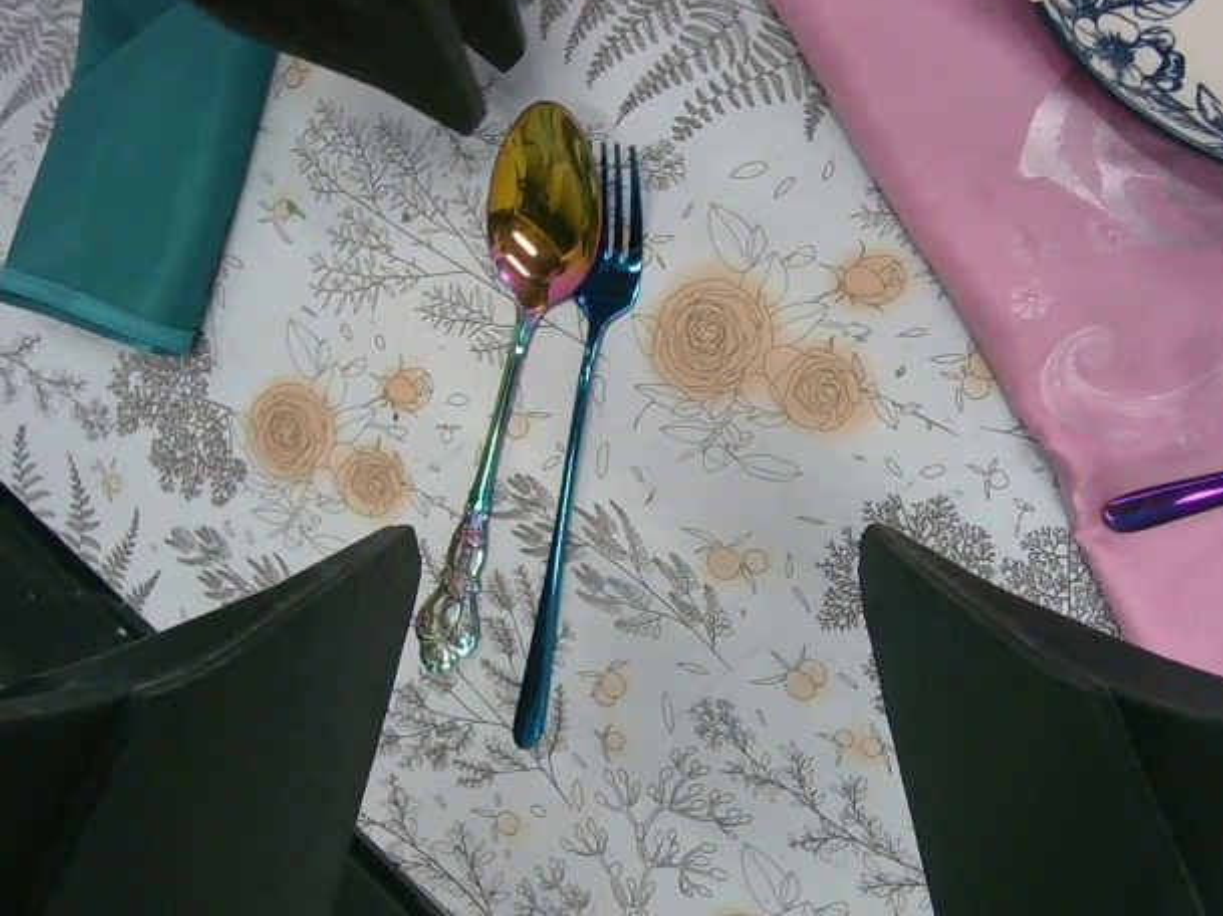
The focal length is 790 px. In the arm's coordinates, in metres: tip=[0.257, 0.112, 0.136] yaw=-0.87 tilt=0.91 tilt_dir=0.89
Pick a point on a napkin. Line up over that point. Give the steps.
Napkin: at (131, 203)
Going straight down, the gripper lands at: (728, 503)
Offset right in the picture ~ -0.228 m
Offset up in the picture ~ 0.114 m
Picture right, in the arm's axes = (cos(yaw), sin(yaw)) = (cos(-0.87), sin(-0.87)) = (0.645, -0.764)
Picture up, in the arm's axes = (-sin(yaw), cos(yaw)) = (0.764, 0.645)
Move = offset right * picture right + offset up * picture up = -0.228 * (0.645, -0.764) + 0.114 * (0.764, 0.645) = (-0.060, 0.248) m
New position = tip + move = (0.257, 0.112) + (-0.060, 0.248) = (0.197, 0.360) m
Distance to move = sqrt((-0.060)**2 + 0.248**2) = 0.255 m
Already lined up (within 0.02 m)? 0.255 >= 0.02, so no
